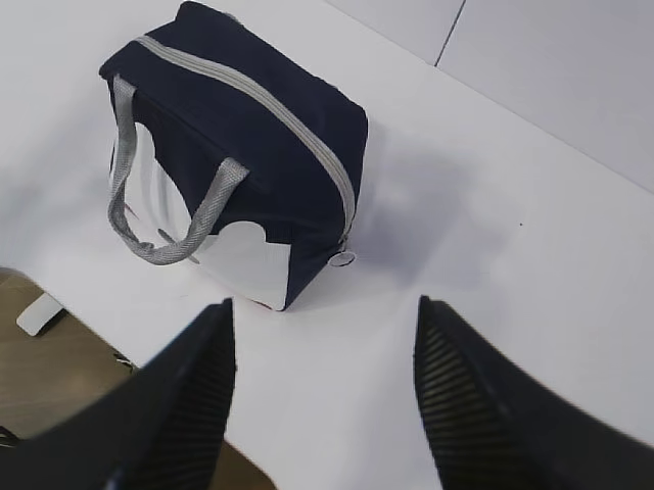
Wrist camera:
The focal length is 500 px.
Using top-left origin pixel coordinates, which of the zip at x=189, y=61 or the handle at x=230, y=174 has the maximum vertical coordinate?
Answer:
The handle.
In a coordinate system for this image where y increases upward, would the handle at x=230, y=174 get a higher y value than the zip at x=189, y=61?
Answer:
No.
